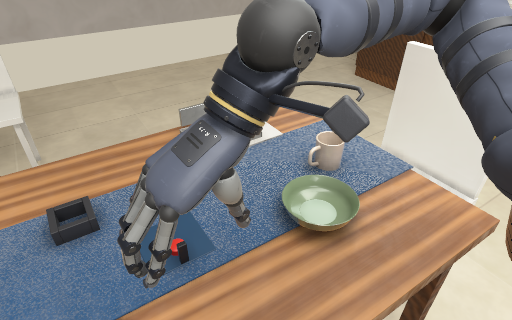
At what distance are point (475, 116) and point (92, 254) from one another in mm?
714

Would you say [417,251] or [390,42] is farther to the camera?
[390,42]

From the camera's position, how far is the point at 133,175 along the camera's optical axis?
3.058 feet

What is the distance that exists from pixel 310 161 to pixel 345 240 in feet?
0.837

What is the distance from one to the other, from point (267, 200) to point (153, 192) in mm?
571

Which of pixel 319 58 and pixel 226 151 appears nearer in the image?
pixel 226 151

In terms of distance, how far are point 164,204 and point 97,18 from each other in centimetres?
578.9

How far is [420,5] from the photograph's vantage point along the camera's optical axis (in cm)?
36.8

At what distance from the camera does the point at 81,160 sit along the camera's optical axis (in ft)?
3.256

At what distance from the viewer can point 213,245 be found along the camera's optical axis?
715 mm

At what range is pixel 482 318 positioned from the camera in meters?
1.362

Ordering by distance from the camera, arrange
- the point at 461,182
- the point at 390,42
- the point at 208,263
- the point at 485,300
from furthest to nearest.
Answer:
the point at 390,42
the point at 485,300
the point at 461,182
the point at 208,263

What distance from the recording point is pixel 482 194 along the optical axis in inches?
78.95

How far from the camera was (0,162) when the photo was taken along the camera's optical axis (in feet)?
7.445

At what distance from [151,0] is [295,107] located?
5970 millimetres

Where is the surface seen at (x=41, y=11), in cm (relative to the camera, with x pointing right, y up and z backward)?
(-301.7, 208.9, -467.3)

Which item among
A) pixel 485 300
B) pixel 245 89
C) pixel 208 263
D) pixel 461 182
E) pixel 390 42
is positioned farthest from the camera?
pixel 390 42

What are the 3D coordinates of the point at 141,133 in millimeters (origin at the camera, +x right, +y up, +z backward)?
(-896, 207, -2599)

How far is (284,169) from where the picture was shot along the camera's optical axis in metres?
0.947

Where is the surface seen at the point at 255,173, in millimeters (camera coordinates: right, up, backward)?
(-1, -38, -931)

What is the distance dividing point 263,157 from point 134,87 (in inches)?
109.17

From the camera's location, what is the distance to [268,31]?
0.259 m

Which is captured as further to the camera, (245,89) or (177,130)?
(177,130)
